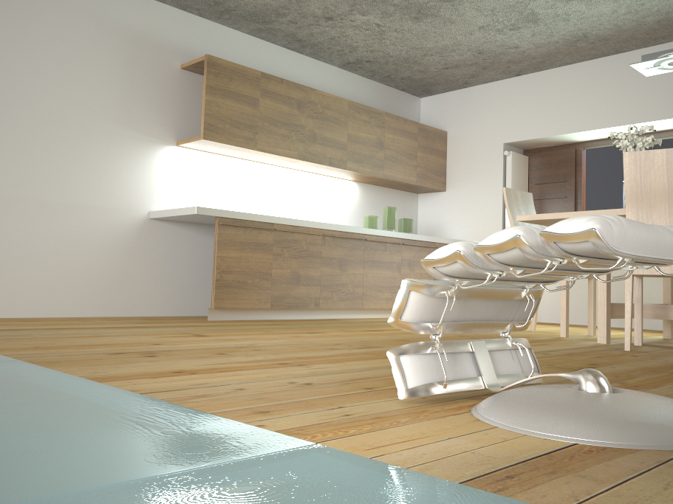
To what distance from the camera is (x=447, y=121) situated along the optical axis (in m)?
7.13

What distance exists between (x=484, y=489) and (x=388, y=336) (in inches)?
111

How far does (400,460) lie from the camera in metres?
1.06

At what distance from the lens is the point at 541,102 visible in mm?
6335

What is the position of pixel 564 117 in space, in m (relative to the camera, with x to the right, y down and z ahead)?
(2.16, -1.28, 6.15)

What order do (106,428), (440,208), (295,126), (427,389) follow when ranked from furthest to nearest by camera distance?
1. (440,208)
2. (295,126)
3. (427,389)
4. (106,428)

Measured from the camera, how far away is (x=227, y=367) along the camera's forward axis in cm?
214

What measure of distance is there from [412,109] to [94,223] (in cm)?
392

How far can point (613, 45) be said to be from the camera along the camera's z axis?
221 inches

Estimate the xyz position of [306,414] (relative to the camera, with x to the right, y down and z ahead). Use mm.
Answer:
(-65, 348, 1413)

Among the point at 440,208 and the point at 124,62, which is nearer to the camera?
the point at 124,62

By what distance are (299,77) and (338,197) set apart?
3.98 ft

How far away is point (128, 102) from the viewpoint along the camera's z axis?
491cm

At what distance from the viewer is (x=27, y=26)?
441 centimetres

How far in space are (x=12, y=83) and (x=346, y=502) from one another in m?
4.35

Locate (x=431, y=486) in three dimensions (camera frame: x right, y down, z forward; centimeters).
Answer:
(13, 33, 92)

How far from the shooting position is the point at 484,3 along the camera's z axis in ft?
16.1

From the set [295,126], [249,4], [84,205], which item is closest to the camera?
[84,205]

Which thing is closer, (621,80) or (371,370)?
(371,370)

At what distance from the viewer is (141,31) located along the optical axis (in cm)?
499

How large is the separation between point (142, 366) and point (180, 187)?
3283mm

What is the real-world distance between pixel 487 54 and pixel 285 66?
1.86 m

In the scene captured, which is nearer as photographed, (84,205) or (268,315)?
(84,205)
